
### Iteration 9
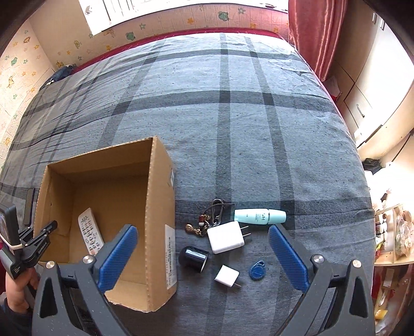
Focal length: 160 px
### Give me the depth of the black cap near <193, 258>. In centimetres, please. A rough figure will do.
21 centimeters

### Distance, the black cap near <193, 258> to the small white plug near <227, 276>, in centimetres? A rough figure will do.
6 centimeters


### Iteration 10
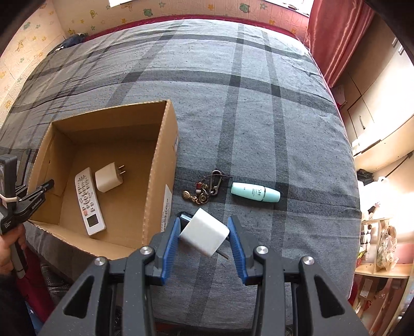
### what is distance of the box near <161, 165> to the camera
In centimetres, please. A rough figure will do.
19 centimeters


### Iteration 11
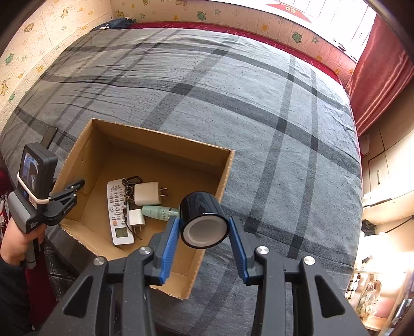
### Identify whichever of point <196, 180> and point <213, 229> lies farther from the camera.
Point <196, 180>

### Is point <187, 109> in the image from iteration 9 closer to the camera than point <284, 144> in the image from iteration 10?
No


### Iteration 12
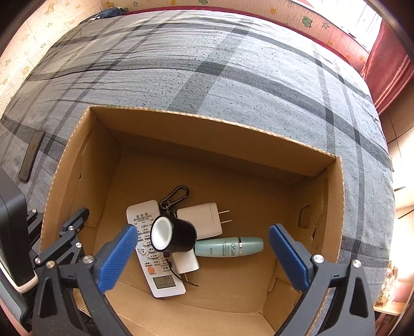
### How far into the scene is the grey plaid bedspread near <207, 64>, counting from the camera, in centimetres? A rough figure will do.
31 centimeters

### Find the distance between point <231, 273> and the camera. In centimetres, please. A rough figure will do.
19 centimeters

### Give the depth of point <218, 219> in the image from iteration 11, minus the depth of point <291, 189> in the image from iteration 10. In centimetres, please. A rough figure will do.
-16 centimeters

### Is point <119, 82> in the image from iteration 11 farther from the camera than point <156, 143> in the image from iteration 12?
Yes

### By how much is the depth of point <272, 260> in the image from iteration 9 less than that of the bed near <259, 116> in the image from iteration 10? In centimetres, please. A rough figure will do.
11 centimeters

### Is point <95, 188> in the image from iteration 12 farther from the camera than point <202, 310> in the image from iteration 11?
No

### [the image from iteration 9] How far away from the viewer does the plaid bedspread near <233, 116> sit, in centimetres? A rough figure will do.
35 centimeters

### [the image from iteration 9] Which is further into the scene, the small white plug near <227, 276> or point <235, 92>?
Point <235, 92>

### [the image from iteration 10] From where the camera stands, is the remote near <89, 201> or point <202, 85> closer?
The remote near <89, 201>

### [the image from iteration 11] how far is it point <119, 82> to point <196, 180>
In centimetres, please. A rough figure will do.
49 centimeters

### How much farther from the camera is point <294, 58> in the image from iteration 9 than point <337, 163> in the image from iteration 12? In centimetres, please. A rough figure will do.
30 centimeters

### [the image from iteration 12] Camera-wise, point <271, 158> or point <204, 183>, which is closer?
Point <271, 158>

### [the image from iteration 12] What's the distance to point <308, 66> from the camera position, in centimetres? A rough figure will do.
34 centimeters

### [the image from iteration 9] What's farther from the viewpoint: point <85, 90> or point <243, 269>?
Point <85, 90>

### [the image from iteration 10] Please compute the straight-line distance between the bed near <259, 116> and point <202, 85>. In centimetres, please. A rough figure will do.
17 centimeters

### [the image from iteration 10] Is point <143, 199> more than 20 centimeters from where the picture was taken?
Yes

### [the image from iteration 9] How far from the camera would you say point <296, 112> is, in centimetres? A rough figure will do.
34 centimeters

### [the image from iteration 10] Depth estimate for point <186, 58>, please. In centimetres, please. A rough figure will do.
40 centimeters

